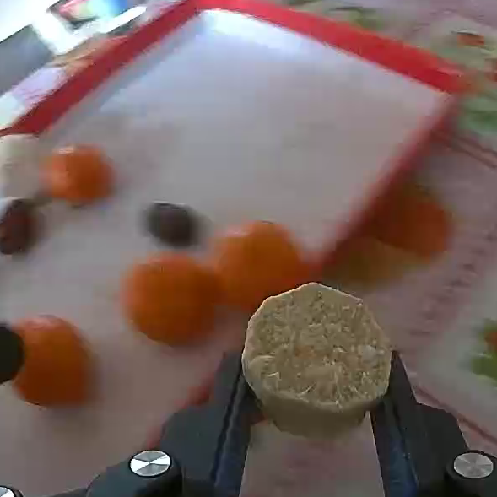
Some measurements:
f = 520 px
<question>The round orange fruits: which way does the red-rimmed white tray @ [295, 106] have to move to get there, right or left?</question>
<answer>Left.</answer>
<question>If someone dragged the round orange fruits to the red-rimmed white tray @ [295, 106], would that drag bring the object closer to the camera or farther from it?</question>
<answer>Farther.</answer>
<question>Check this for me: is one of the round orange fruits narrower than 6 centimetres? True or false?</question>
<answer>True.</answer>
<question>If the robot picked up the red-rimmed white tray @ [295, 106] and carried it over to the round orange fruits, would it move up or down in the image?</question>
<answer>Down.</answer>
